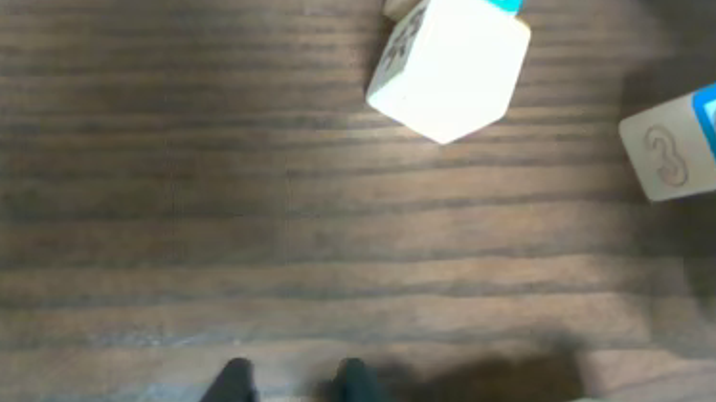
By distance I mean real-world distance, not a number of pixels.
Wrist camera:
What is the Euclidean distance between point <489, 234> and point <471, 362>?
About 39 mm
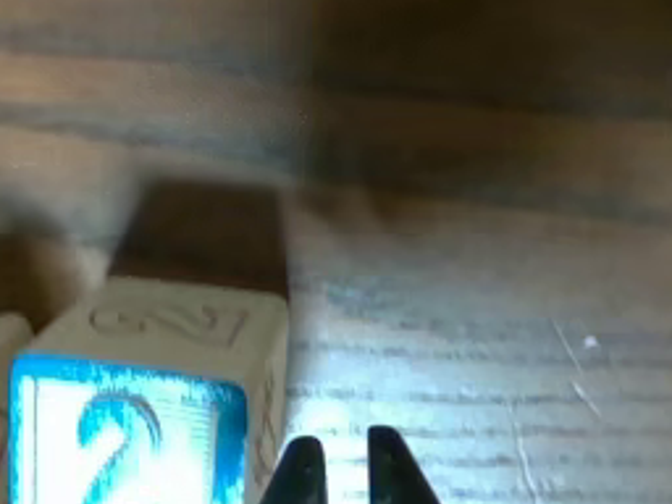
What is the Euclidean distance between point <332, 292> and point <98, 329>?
About 35 mm
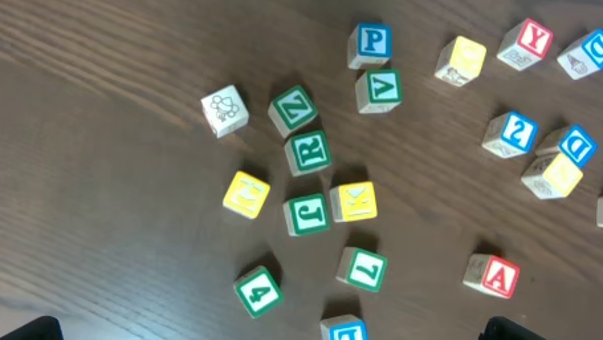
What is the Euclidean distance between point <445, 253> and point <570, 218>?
About 134 mm
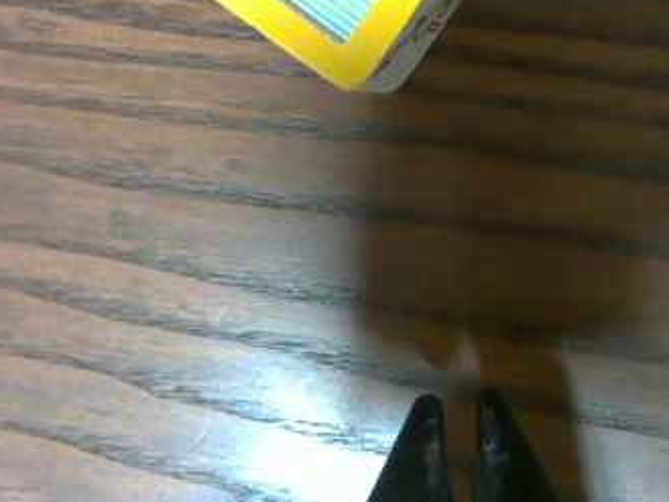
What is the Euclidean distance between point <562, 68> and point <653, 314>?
About 41 mm
